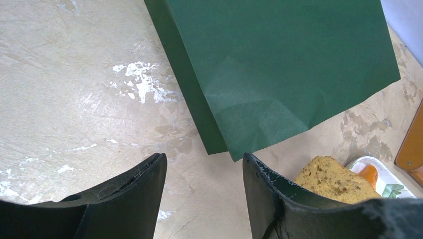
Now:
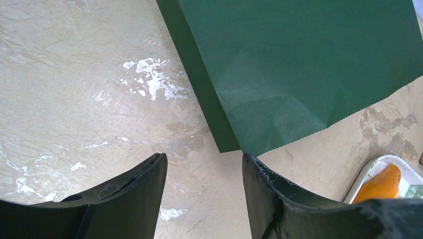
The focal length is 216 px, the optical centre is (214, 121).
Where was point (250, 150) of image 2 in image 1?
[237, 151]
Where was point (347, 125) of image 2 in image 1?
[329, 128]
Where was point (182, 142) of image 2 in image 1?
[171, 144]
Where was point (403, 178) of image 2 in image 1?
[380, 178]
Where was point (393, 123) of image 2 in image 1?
[371, 126]
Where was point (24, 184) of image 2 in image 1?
[7, 188]
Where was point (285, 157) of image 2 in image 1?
[270, 159]
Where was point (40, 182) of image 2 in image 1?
[25, 186]
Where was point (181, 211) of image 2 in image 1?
[169, 213]
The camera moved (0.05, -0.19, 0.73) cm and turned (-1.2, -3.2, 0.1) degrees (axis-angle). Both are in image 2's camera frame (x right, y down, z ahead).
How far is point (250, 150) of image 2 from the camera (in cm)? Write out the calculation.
Match in image 1: (237, 151)
Lens distortion: small
Corrected for the turn = (237, 151) rotated by (1.2, 3.2, -0.1) degrees = (249, 147)
Shift in y = 147 - 150 = -3 px, too small to triangulate
Depth ≈ 16.5 cm
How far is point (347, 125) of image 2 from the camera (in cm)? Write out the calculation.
Match in image 1: (329, 128)
Lens distortion: small
Corrected for the turn = (329, 128) rotated by (1.2, 3.2, -0.1) degrees = (345, 123)
Shift in x = 345 - 347 = -2 px, too small to triangulate
Depth ≈ 30.2 cm
